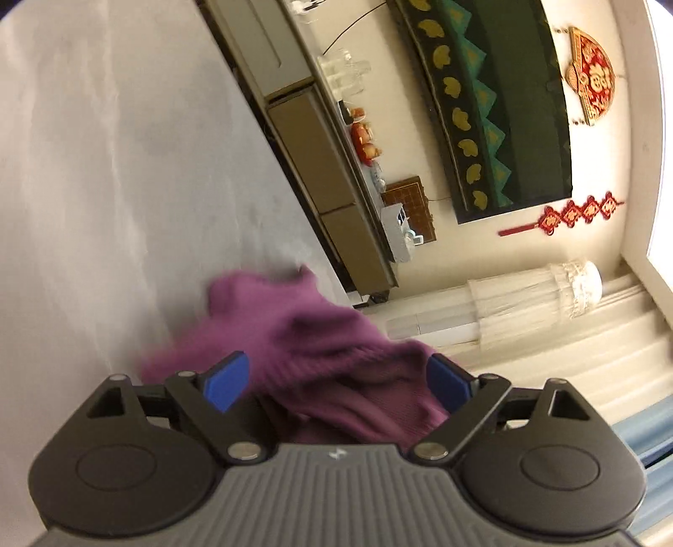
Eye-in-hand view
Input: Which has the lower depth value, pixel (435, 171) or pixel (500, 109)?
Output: pixel (500, 109)
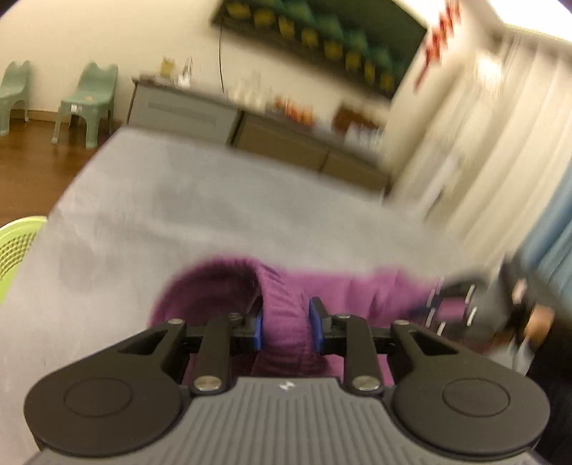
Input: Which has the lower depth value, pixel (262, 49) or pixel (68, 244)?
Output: pixel (68, 244)
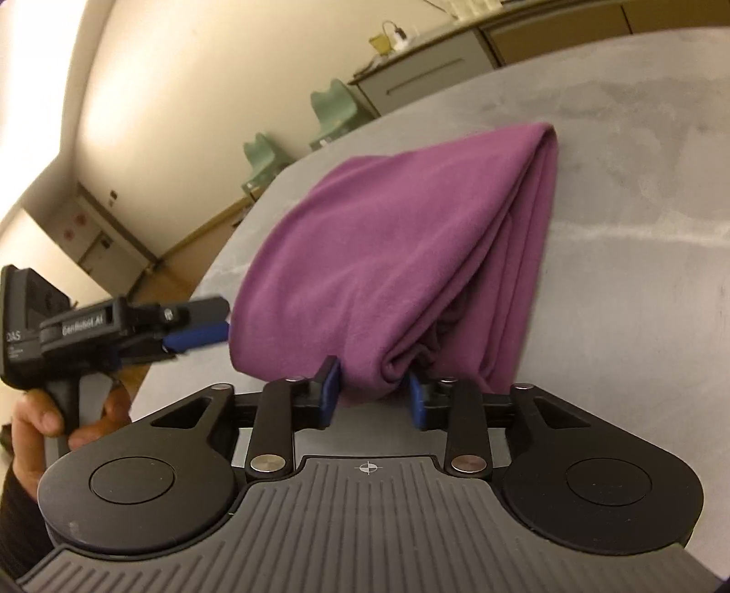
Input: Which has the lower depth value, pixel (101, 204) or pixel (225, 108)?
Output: pixel (225, 108)
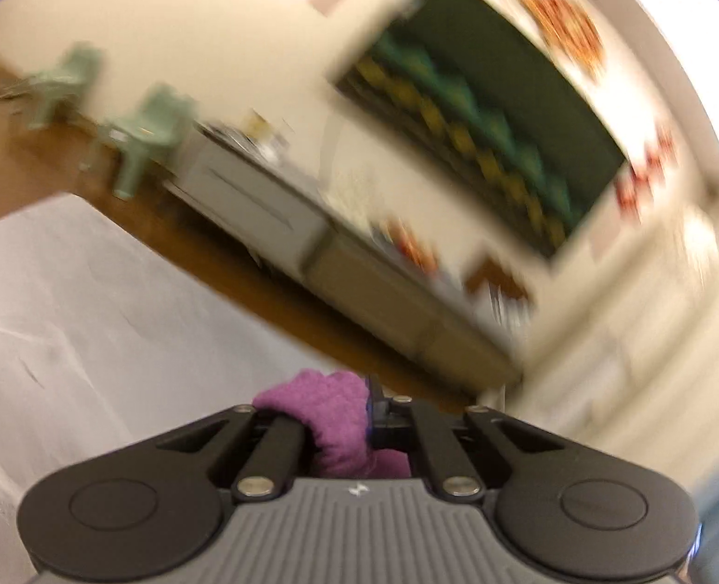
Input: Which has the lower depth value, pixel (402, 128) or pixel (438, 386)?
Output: pixel (402, 128)
